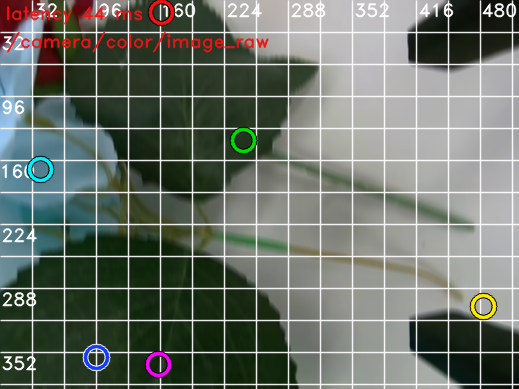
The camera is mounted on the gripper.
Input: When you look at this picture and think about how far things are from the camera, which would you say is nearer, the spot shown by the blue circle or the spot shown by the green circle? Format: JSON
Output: {"value": "spot shown by the blue circle"}
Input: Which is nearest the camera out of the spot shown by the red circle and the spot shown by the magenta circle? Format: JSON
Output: {"value": "spot shown by the magenta circle"}
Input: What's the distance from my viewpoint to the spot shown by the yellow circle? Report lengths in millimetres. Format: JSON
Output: {"value_mm": 239}
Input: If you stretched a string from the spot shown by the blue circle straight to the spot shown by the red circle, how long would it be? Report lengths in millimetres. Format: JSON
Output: {"value_mm": 143}
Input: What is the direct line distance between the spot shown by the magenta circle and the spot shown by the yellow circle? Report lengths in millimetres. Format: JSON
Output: {"value_mm": 252}
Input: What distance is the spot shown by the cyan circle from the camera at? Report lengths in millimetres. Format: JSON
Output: {"value_mm": 98}
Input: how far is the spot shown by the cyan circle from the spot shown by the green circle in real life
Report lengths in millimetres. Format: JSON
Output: {"value_mm": 70}
